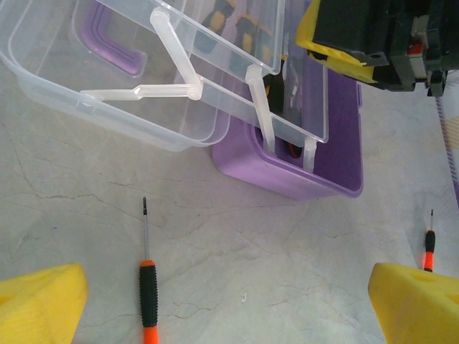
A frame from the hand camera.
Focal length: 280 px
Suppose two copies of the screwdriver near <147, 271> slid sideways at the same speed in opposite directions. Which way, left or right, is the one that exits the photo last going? Right.
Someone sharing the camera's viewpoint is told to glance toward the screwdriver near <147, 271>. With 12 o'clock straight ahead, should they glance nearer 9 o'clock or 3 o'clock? 9 o'clock.
